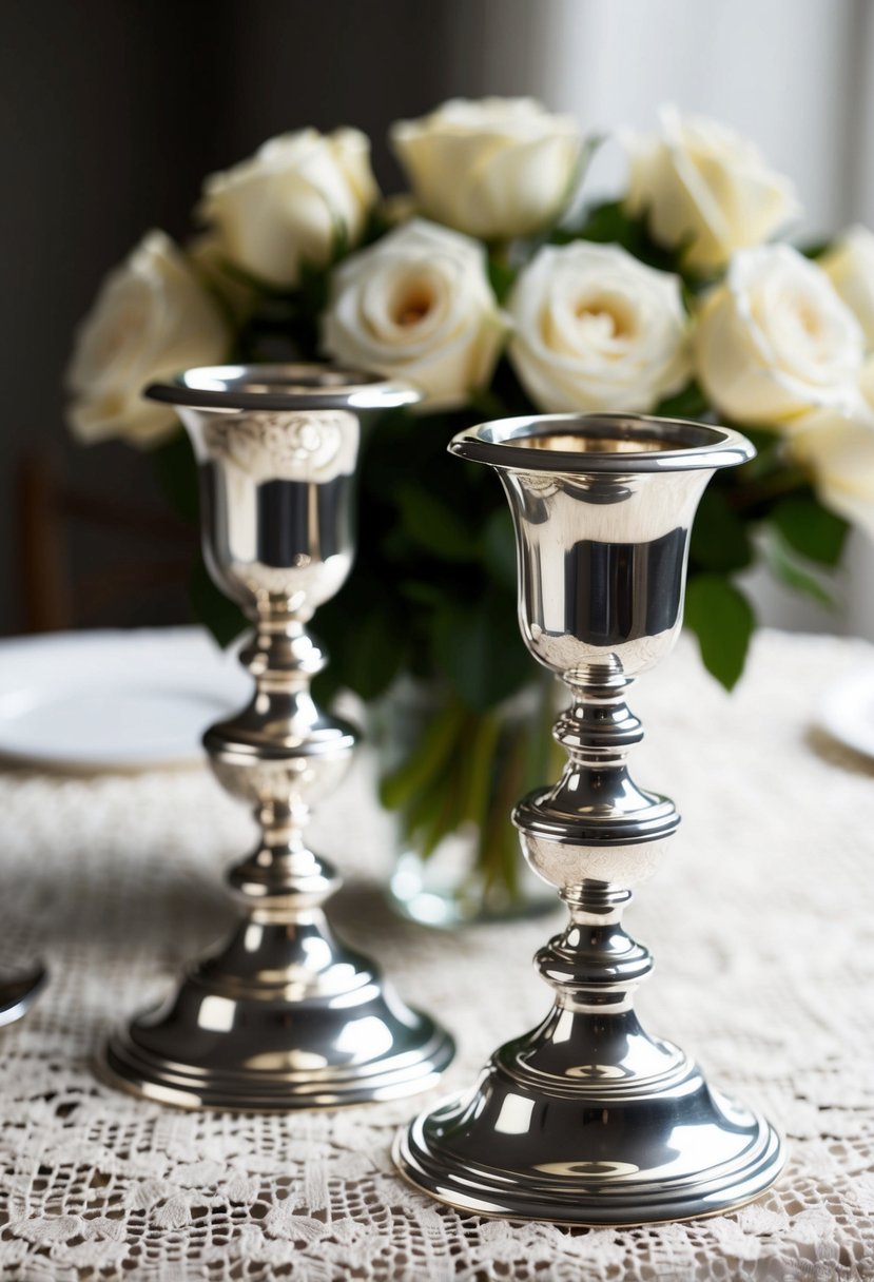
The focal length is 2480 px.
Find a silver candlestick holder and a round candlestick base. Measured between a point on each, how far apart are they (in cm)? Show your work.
Silver candlestick holder: pixel (594, 850), depth: about 60.2 cm
Round candlestick base: pixel (589, 1147), depth: about 60.2 cm
Offset across the image: about 7.2 cm
Depth offset = 60.2 - 60.2 = 0.0 cm
Straight-line distance = sqrt(offset across the image^2 + depth offset^2) = sqrt(7.2^2 + 0.0^2) = 7.2 cm
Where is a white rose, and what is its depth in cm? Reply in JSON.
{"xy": [141, 344], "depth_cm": 80.0}
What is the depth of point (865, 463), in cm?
75.5
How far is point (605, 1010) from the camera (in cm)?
61.7
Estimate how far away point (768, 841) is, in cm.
86.8
